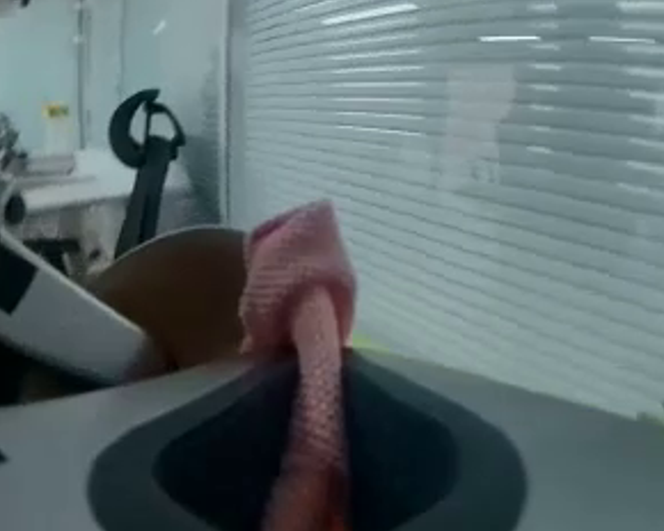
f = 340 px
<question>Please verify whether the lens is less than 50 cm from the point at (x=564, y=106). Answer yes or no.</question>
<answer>Yes.</answer>
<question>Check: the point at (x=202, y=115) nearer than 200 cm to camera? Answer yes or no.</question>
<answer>Yes.</answer>
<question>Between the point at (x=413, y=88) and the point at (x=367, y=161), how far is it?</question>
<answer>12.4 cm.</answer>
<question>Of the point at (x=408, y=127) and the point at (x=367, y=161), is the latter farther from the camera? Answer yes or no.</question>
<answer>Yes.</answer>
